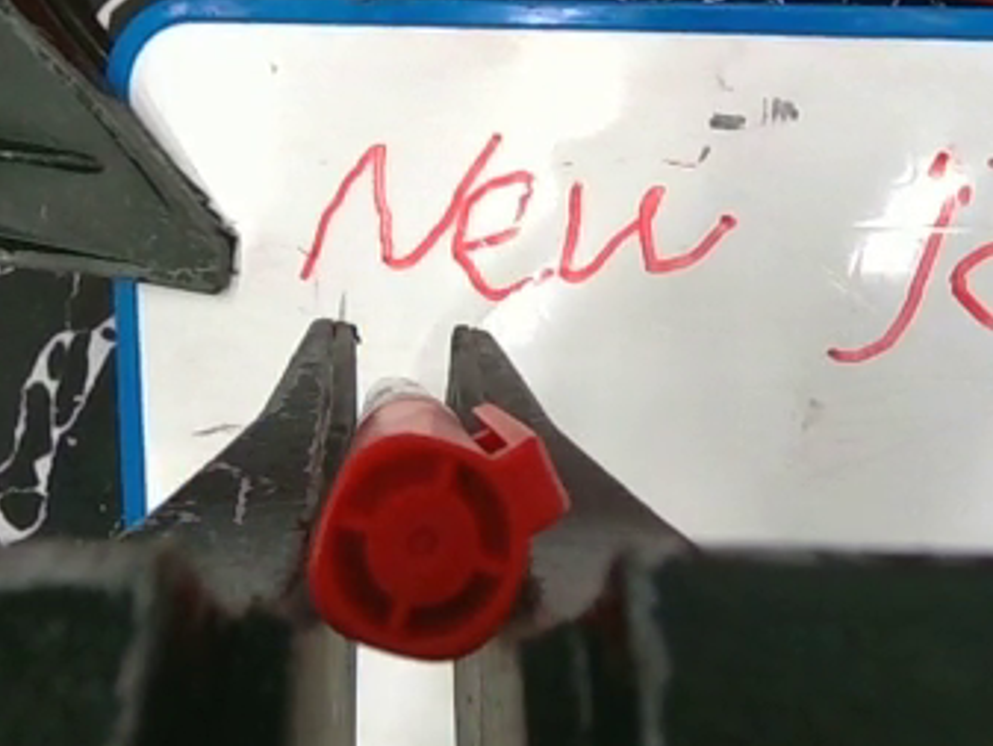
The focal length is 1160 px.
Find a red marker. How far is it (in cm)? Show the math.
Location: (437, 502)
Edges: (335, 486), (526, 565)
Apparent size = sqrt((526 - 335)^2 + (565 - 486)^2) = 207 px
Real size ≈ 1.4 cm
Depth = focal length * real size / apparent size = 1160 * 1.4 / 207 = 7.8 cm
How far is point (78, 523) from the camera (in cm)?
35.7
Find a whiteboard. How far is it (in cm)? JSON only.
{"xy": [858, 275], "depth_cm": 21.8}
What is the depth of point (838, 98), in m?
0.213
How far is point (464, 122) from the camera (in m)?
0.233
